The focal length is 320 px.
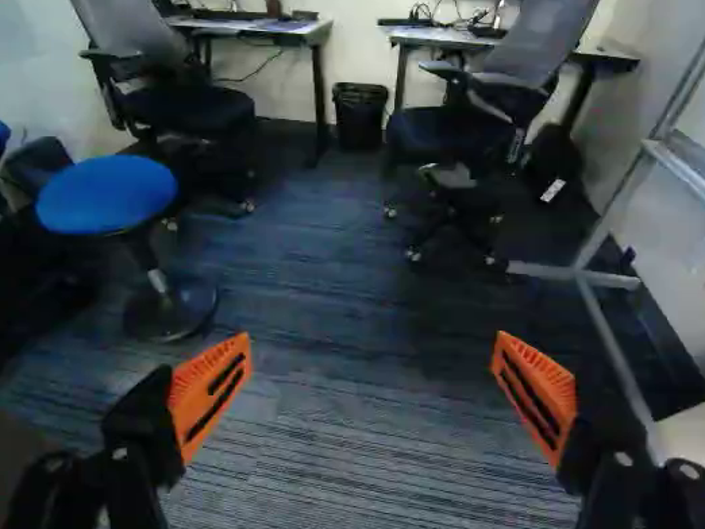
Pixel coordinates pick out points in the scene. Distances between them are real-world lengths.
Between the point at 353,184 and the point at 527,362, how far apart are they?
1951 mm

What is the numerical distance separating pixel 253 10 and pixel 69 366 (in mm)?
2277

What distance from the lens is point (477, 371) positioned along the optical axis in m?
1.083

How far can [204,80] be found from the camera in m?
1.674

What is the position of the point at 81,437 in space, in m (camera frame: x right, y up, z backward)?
(-0.764, -0.490, -0.920)

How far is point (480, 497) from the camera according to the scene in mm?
823

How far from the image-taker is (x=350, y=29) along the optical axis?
2089 millimetres

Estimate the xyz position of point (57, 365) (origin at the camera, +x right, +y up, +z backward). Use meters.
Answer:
(-0.975, -0.333, -1.084)

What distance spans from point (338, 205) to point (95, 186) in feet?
3.762

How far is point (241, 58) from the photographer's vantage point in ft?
7.800

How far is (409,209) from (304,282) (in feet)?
2.568

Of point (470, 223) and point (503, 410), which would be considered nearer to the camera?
point (503, 410)

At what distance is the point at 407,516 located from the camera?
79.8 centimetres

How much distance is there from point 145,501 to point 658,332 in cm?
163.3

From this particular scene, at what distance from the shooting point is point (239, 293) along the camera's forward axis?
1340mm

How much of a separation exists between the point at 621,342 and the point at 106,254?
7.148 feet

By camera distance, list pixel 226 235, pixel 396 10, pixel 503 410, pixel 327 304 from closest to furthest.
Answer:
pixel 503 410 < pixel 327 304 < pixel 226 235 < pixel 396 10

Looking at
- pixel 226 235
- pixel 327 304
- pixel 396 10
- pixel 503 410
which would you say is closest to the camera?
pixel 503 410

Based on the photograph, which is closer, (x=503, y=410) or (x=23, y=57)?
(x=503, y=410)

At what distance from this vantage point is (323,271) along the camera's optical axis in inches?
56.54

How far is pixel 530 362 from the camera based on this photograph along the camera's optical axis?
0.462 ft

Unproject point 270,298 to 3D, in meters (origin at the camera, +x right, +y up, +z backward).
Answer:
(-0.331, -0.140, -1.321)

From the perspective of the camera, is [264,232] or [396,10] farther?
[396,10]
